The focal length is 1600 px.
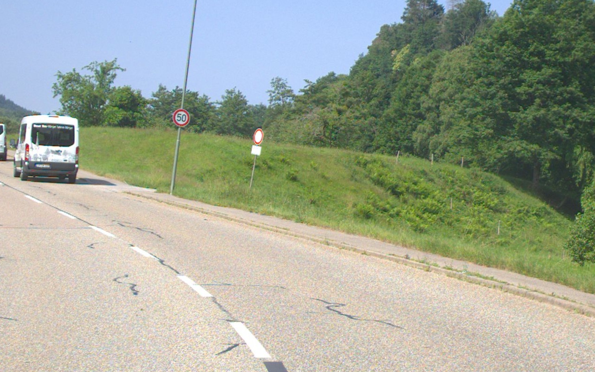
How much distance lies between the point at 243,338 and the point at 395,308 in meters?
3.48

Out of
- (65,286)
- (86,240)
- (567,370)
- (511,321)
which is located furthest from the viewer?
(86,240)

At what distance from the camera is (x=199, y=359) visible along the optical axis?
13466mm

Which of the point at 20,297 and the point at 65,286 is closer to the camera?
the point at 20,297

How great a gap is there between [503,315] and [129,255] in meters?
9.88

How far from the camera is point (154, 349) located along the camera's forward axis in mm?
14234

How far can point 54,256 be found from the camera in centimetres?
2563

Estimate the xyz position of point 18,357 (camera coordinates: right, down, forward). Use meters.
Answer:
(-2.37, 1.44, 13.60)

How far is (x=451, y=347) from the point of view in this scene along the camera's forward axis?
47.5ft

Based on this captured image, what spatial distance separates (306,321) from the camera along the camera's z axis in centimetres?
1674

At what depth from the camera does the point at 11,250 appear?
26341 mm

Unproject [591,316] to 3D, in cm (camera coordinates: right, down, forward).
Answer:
(321, 141, 1742)

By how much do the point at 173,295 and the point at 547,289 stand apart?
4601mm

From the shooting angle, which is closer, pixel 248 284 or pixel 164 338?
pixel 164 338

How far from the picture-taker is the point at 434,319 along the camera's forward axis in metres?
17.1

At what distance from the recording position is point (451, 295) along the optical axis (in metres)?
20.0

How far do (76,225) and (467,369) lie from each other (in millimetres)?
21367

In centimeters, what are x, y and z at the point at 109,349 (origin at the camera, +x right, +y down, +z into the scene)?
(-167, 144, 1427)

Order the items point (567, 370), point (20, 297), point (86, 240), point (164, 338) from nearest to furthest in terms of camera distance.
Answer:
1. point (567, 370)
2. point (164, 338)
3. point (20, 297)
4. point (86, 240)

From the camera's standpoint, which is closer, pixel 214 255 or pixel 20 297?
pixel 20 297

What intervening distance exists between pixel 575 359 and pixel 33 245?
15.5 m

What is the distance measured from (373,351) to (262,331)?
6.15 feet

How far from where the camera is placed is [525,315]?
17513 millimetres
